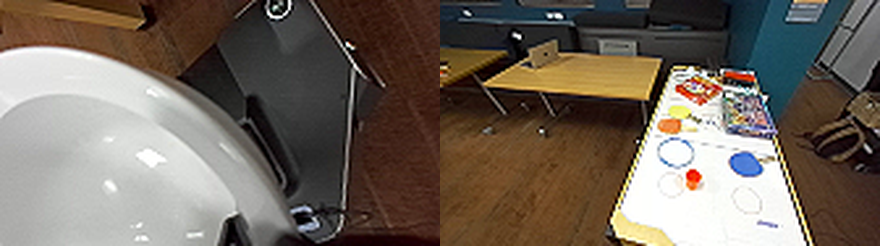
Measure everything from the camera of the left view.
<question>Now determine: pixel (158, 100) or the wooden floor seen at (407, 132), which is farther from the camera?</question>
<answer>The wooden floor seen at (407, 132).</answer>
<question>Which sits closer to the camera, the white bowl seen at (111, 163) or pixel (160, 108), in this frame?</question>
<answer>Pixel (160, 108).</answer>
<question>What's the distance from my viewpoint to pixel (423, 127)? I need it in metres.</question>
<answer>0.654 metres.</answer>
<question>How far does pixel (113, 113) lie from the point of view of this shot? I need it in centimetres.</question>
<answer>14.8 centimetres.</answer>
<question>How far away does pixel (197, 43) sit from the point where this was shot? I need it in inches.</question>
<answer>36.5 inches.</answer>
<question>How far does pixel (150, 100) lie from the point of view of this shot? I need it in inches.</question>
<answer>4.4 inches.</answer>
